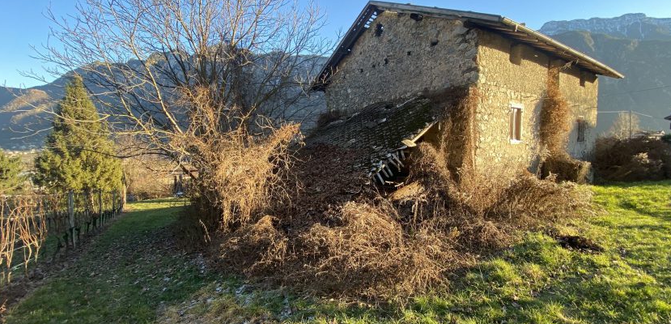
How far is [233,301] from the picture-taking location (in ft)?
15.7

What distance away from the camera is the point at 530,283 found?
14.8 ft

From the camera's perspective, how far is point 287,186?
25.9ft

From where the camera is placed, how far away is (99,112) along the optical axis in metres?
8.99

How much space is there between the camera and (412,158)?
7.60 m

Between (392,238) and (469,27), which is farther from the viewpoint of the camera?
(469,27)

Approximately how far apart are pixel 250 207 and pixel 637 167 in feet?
50.5

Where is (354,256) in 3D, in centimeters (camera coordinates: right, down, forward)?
(30, 144, 471)

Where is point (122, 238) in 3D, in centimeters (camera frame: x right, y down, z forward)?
(-732, 263, 1056)

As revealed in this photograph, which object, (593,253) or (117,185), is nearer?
(593,253)

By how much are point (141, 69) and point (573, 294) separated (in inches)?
446

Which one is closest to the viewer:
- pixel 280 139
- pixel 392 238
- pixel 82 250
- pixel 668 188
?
pixel 392 238

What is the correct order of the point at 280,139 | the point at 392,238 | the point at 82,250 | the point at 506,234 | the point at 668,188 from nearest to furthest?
the point at 392,238, the point at 506,234, the point at 280,139, the point at 82,250, the point at 668,188

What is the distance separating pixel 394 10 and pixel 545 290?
9.45 meters

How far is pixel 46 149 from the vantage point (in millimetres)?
19132

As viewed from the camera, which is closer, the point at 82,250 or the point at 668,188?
the point at 82,250

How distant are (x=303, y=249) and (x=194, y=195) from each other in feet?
14.7

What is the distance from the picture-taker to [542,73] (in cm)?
1058

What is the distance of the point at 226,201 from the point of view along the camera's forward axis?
692 centimetres

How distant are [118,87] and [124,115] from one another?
5.30 feet

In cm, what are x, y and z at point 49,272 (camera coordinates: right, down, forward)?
(-661, 256, 710)

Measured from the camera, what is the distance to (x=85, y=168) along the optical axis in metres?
20.2

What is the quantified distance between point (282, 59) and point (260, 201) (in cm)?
566
